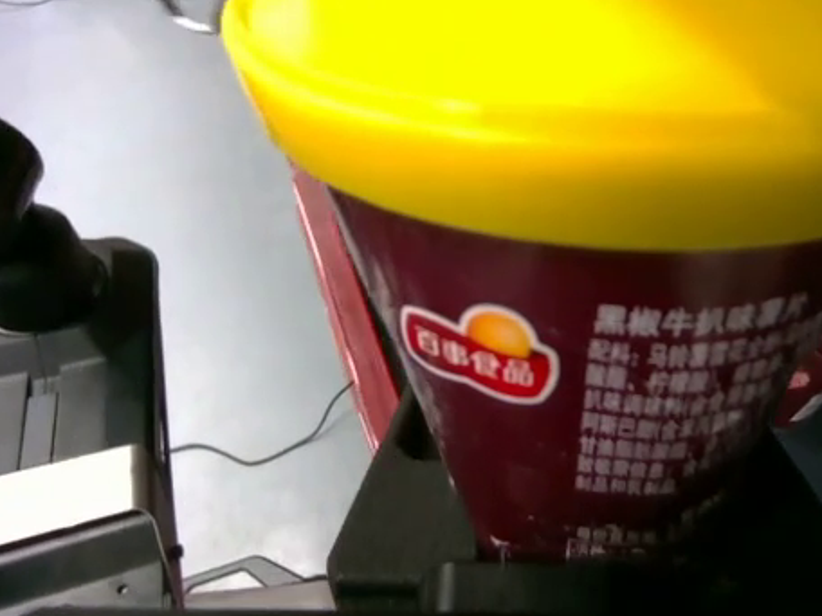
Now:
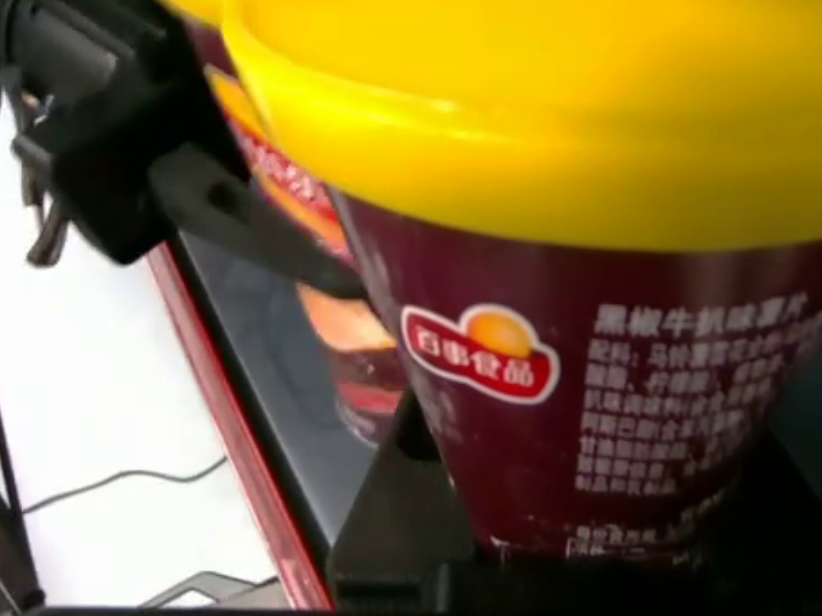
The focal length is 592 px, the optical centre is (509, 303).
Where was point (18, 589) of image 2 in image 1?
[166, 541]
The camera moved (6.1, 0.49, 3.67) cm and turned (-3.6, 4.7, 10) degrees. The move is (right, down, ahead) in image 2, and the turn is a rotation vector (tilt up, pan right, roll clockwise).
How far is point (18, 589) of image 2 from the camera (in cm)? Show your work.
Match in image 1: (166, 541)
Lens distortion: small
With the camera's turn undone = (166, 541) rotated by (3.6, -4.7, -10) degrees = (154, 570)
Parallax in x = 154 - 18 = 136 px
Pixels from centre = 154 - 509 = -355 px
Depth = (focal length * move right - pixels from centre * move ahead) / parallax = (592 * 6.1 - (-355) * 3.67) / 136 = (3611.2 - (-1302.85)) / 136 = 4914.05 / 136 = 36.1 cm
